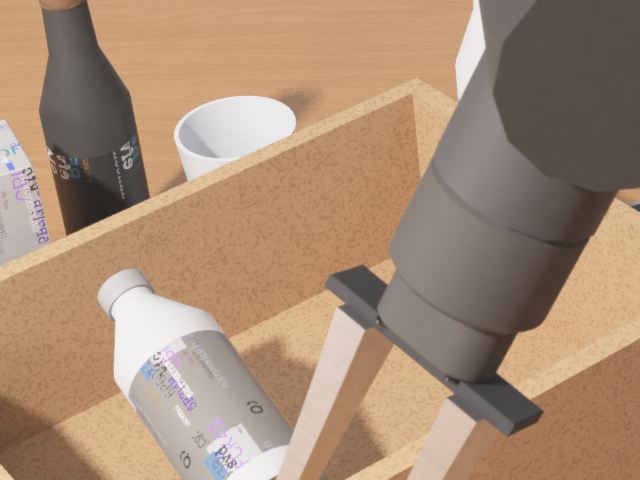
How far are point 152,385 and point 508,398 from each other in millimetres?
382

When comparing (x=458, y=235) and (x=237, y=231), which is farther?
(x=237, y=231)

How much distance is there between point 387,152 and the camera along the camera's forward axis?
124.1cm

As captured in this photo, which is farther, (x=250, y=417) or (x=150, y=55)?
(x=150, y=55)

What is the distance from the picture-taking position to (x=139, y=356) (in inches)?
40.51

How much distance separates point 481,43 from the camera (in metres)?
1.19

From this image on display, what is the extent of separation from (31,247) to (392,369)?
23.5 cm

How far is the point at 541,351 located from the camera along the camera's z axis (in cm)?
118.6

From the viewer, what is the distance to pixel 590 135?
59.6cm

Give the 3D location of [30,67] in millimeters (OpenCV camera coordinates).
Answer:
(-238, -142, 1564)

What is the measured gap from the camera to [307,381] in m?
1.19

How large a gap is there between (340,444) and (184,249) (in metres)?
0.16

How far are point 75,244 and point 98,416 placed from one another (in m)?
0.12

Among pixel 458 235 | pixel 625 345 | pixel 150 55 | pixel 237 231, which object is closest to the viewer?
pixel 458 235

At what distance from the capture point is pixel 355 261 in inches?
49.88

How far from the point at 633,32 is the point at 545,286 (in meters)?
0.11

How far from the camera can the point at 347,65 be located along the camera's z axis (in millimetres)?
1510

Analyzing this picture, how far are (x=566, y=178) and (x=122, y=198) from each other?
2.194ft

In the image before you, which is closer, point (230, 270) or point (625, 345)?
point (625, 345)

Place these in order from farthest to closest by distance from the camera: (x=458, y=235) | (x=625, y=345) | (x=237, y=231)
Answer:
(x=237, y=231) > (x=625, y=345) > (x=458, y=235)

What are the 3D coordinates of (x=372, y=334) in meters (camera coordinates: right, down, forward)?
(0.019, 0.034, 0.692)

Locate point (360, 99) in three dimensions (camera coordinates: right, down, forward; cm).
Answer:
(3.1, -10.8, 146.5)

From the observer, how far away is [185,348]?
102.3 cm
